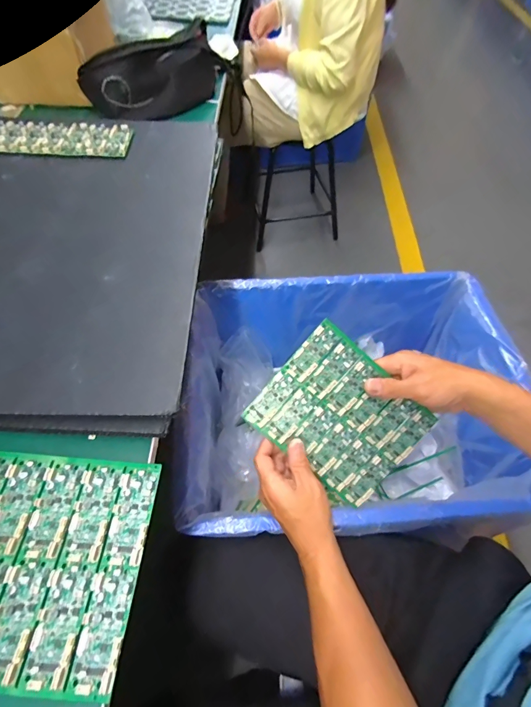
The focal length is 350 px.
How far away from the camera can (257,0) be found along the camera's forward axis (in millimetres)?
1438

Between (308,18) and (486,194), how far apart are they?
1457mm

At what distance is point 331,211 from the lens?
1424 millimetres

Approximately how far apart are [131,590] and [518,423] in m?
0.386

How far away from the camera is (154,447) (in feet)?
1.064

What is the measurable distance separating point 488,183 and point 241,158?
4.556 feet

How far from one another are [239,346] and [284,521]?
41.1 cm

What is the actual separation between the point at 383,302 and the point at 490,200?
1668 millimetres

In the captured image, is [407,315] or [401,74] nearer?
[407,315]

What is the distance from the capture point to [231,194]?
4.471ft

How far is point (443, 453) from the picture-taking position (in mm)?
693

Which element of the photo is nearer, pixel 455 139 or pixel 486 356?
pixel 486 356

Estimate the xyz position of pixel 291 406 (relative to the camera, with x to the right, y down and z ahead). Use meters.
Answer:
(0.031, 0.063, 0.414)

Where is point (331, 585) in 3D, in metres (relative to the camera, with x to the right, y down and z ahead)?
(0.067, 0.233, 0.349)

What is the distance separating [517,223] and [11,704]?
7.480ft

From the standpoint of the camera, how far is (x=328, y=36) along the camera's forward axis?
2.694ft

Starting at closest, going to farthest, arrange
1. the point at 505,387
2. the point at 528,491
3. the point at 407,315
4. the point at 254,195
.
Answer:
the point at 505,387 → the point at 528,491 → the point at 407,315 → the point at 254,195

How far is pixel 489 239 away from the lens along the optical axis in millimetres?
1830

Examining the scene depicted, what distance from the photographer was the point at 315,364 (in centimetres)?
40.8

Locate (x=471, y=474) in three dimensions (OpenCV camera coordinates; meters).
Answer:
(0.372, 0.219, 0.627)

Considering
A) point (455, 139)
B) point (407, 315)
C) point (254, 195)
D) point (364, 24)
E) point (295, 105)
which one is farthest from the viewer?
point (455, 139)

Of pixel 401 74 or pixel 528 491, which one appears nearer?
pixel 528 491

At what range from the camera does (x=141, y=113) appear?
630mm
